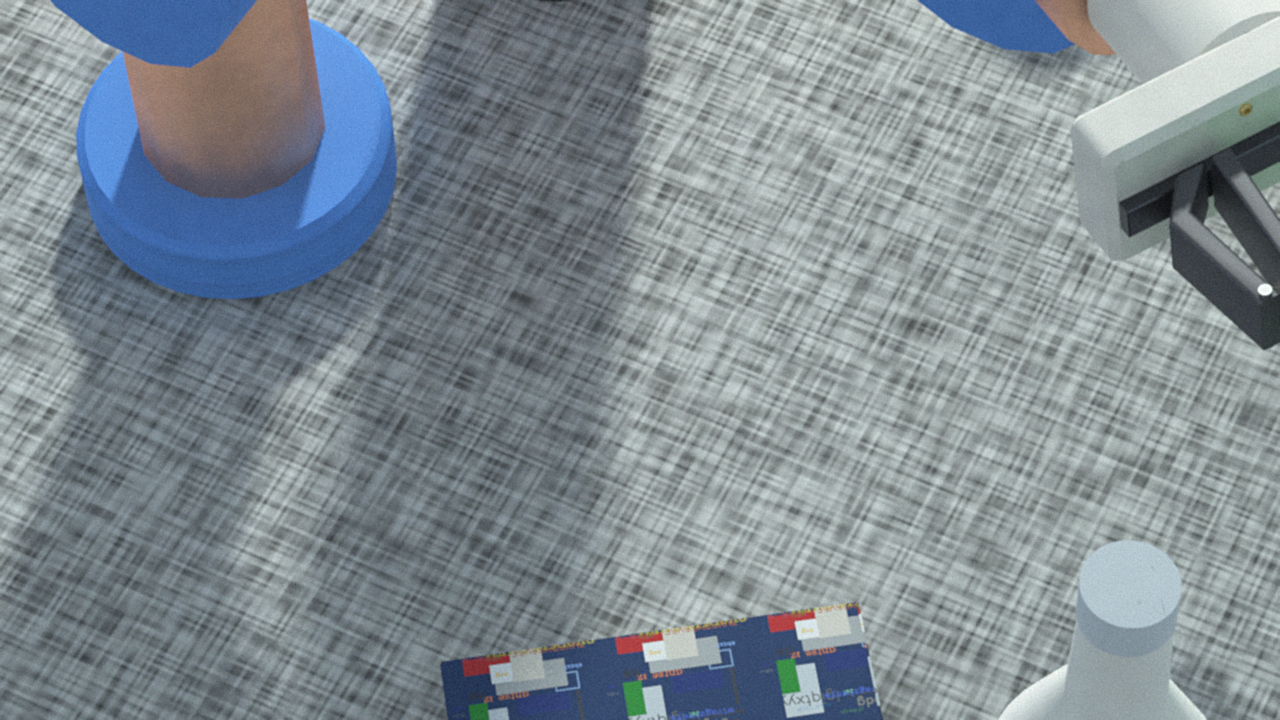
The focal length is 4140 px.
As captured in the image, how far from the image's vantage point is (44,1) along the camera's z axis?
1.736 metres

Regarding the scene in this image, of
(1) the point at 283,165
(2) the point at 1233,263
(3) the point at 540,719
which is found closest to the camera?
(2) the point at 1233,263

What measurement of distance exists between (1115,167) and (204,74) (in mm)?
383

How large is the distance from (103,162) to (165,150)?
0.038 metres

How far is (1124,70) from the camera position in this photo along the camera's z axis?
1699mm

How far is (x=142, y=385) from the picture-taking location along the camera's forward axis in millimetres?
1626

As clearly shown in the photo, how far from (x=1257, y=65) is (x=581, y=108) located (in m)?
0.393

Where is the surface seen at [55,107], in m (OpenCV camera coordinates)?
(-0.241, -0.104, 1.704)

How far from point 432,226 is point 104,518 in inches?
7.21

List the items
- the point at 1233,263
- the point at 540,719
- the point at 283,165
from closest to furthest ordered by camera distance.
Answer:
1. the point at 1233,263
2. the point at 540,719
3. the point at 283,165

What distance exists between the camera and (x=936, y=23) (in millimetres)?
1716

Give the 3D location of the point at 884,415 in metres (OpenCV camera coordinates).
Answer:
(0.095, 0.022, 1.608)

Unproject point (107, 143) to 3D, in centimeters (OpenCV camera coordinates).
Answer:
(-21.2, -8.6, 164.9)

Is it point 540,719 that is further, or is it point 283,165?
point 283,165

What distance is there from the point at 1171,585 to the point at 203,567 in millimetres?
488

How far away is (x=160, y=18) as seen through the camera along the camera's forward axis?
1508 mm

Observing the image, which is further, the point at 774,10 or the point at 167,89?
the point at 774,10

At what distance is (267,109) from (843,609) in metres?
0.296

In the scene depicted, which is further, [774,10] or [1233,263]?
[774,10]

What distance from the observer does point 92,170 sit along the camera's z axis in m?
1.642

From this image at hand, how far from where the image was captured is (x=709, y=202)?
5.472 feet

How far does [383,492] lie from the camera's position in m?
1.595

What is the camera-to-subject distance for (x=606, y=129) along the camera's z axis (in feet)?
5.545
